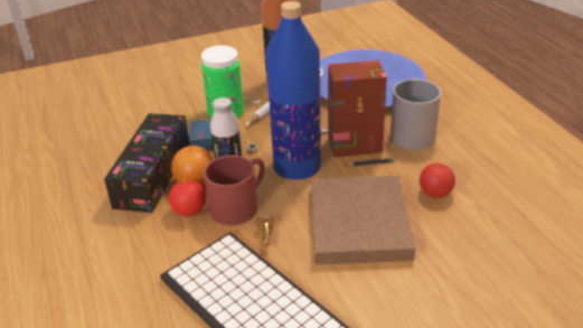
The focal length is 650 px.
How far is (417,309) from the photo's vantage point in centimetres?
90.5

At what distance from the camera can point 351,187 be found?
1.08 meters

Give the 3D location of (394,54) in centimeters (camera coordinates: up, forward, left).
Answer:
(25.3, 147.3, -23.7)

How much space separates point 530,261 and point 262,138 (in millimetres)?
545

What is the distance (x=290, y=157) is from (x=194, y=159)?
16.4 centimetres

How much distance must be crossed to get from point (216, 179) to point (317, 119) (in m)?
0.20

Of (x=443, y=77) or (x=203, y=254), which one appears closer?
(x=203, y=254)

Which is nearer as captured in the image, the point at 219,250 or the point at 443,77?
the point at 219,250

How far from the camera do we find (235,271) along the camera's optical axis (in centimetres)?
95.5

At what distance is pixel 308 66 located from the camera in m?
1.02

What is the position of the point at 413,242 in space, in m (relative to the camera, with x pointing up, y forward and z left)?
(-0.118, 0.973, -0.185)

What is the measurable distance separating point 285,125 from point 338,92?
0.370 ft

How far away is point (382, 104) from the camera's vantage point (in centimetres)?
113.7

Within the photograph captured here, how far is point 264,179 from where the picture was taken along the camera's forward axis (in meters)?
1.15

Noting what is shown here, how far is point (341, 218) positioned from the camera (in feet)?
3.35

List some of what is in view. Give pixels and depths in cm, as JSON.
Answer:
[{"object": "mug", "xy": [233, 197], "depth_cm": 102.4}, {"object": "box", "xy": [360, 221], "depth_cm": 101.6}, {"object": "bottle", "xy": [294, 96], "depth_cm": 104.4}, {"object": "bolt", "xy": [265, 227], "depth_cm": 102.2}]

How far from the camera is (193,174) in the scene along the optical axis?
3.600 feet
